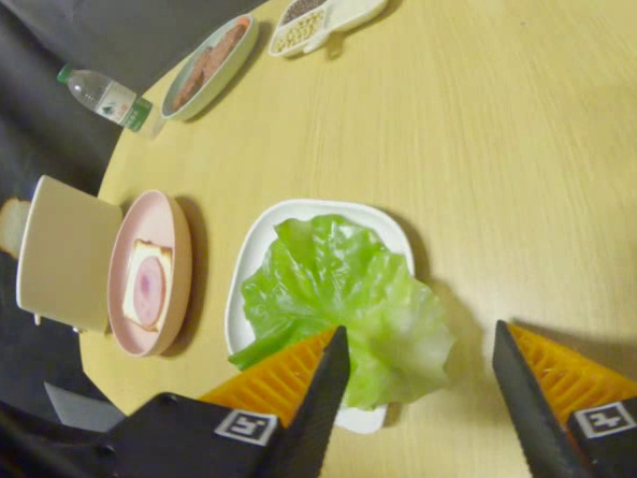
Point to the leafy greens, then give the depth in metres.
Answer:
(342, 304), 0.185 metres

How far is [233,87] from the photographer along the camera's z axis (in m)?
0.43

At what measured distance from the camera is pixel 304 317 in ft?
0.66

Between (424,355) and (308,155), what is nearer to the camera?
(424,355)

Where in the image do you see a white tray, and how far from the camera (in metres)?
(266, 229), 0.261 metres

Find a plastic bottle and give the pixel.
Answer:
[103, 97]

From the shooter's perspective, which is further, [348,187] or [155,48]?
[155,48]

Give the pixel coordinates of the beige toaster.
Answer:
[64, 254]

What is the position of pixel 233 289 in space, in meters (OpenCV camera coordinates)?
(-0.065, 0.044, 0.258)

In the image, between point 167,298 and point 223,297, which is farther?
point 167,298

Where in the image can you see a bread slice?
(11, 223)

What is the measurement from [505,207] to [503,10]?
20.7 centimetres

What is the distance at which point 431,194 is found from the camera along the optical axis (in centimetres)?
19.5

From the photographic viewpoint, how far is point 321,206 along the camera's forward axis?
0.739 feet

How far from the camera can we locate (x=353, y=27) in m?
0.30

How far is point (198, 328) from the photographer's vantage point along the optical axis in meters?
0.30

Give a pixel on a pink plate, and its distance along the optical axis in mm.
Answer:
[175, 223], 325 mm

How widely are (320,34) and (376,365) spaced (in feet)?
1.09

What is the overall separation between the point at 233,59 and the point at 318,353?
0.43m

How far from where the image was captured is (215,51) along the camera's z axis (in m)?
0.48

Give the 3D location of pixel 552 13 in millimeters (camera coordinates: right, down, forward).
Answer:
(166, -199, 170)

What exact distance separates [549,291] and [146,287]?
0.38 meters

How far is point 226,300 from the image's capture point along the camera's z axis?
287mm
